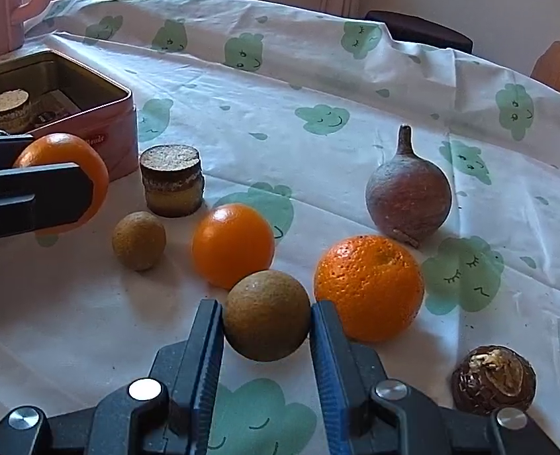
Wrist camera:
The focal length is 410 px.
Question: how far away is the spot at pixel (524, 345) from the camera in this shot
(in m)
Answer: 0.170

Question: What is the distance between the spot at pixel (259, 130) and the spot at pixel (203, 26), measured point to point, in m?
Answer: 0.195

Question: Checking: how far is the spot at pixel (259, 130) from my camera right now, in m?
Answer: 0.296

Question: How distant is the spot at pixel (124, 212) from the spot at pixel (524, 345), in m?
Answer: 0.219

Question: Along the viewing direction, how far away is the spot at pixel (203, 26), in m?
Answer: 0.404

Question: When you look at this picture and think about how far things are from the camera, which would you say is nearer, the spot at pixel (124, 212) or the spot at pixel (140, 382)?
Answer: spot at pixel (140, 382)

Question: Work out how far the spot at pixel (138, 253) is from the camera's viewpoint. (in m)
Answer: 0.171

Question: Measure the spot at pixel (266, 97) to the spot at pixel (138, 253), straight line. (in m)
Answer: 0.225

